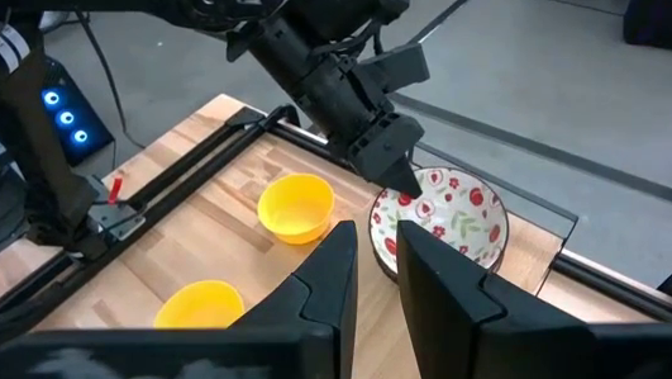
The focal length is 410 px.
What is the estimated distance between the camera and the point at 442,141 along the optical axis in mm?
2040

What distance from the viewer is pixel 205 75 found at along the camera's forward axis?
8.566ft

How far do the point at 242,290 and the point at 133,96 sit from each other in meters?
2.389

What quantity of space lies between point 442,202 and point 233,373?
39.3 centimetres

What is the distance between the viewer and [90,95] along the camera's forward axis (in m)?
2.664

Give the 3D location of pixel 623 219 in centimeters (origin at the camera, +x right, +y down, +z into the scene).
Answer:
(115.4, 12.2, 161.9)

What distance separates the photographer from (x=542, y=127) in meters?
2.015

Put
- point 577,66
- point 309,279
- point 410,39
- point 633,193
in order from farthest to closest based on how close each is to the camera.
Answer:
point 410,39
point 577,66
point 633,193
point 309,279

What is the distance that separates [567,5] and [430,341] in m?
3.318

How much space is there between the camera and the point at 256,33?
0.300m

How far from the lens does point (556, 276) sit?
21.75 inches

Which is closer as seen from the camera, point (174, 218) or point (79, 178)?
point (79, 178)

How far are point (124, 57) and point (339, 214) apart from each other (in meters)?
2.913

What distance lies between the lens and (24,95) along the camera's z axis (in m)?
0.412

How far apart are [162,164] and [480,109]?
178.5 cm

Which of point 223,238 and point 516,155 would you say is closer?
point 223,238

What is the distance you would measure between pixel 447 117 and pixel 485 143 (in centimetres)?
27.0

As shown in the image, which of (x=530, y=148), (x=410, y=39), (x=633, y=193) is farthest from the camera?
(x=410, y=39)

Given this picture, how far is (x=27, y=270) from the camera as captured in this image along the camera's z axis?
2.229ft

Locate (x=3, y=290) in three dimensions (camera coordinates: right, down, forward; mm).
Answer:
(-522, 159, 660)

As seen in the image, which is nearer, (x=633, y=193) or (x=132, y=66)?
(x=633, y=193)

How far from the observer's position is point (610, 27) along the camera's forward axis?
2479 mm

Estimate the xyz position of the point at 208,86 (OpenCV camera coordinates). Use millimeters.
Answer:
(-782, -629, 2522)
